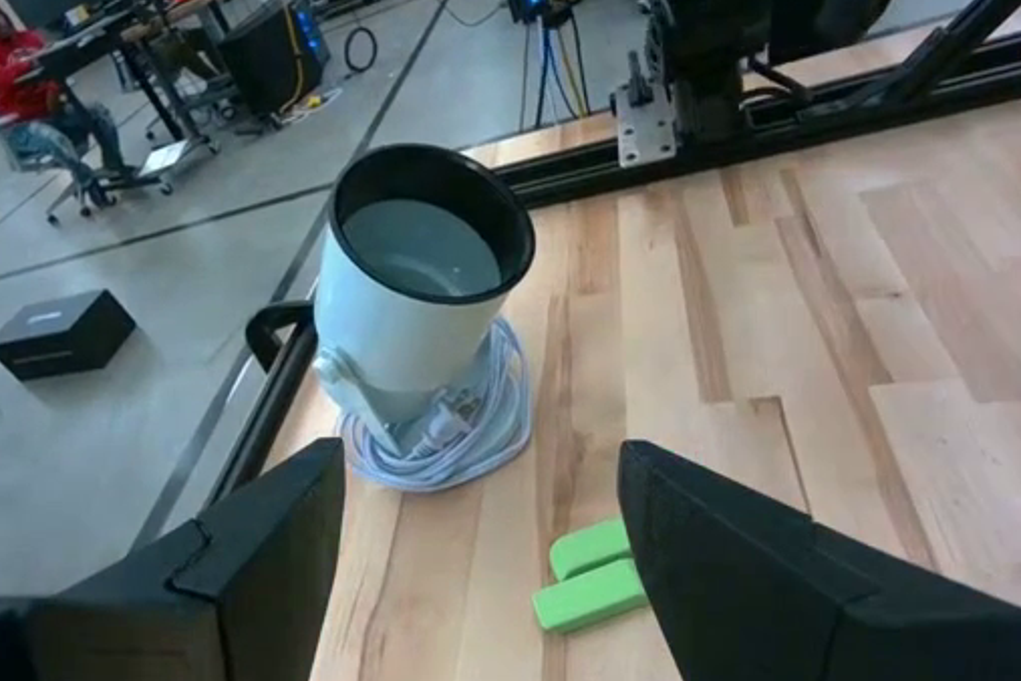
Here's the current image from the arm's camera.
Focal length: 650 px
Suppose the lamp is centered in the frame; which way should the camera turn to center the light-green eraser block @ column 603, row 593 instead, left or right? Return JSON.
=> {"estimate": "right"}
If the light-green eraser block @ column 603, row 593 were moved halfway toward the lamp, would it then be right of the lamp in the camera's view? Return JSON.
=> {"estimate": "yes"}
